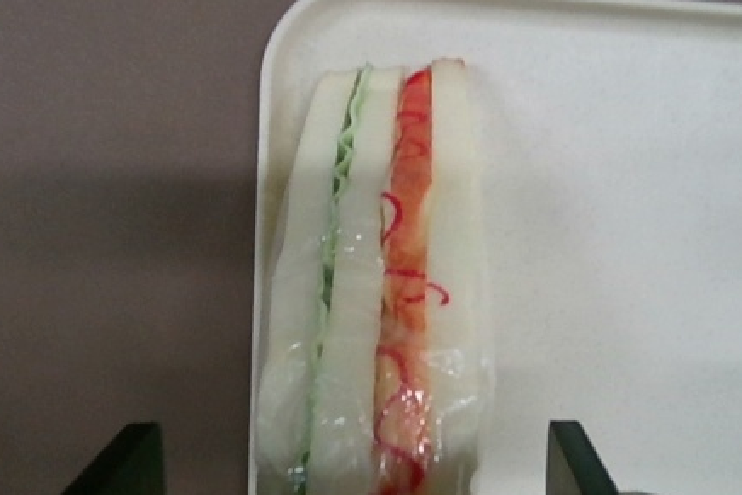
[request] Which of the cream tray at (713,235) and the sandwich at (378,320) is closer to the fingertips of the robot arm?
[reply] sandwich
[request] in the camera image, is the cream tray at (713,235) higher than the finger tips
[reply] yes
